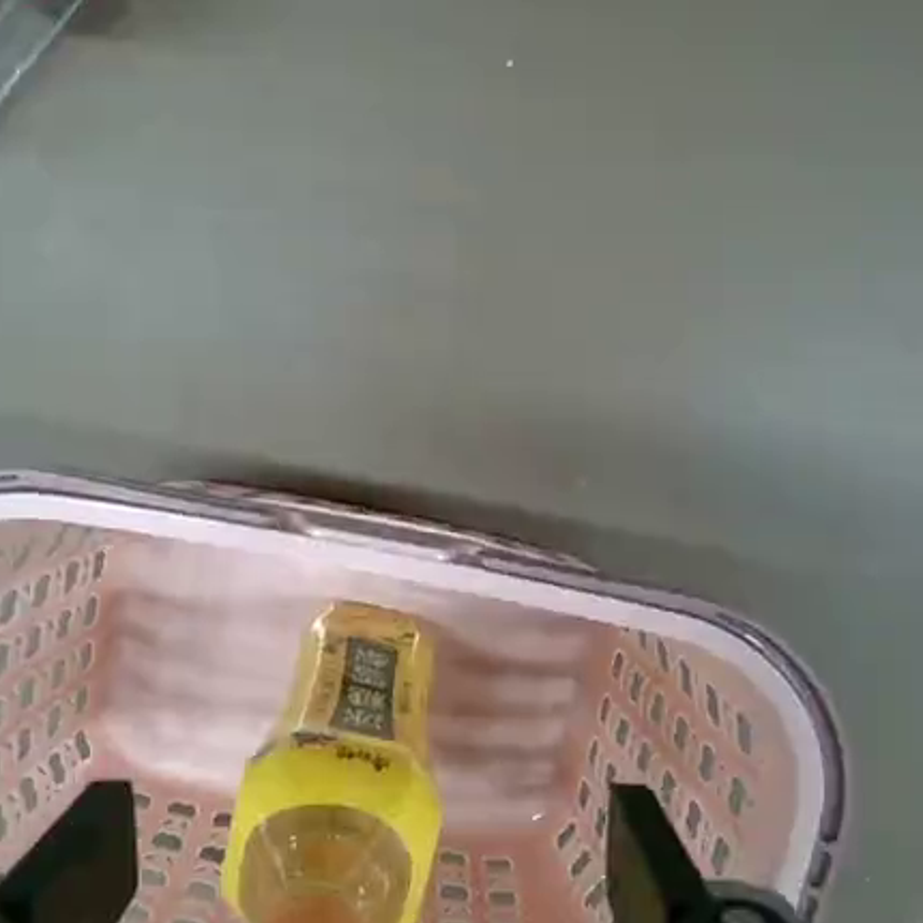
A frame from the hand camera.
The distance from the fingertips to the basket at (x=22, y=638) is 22 cm.
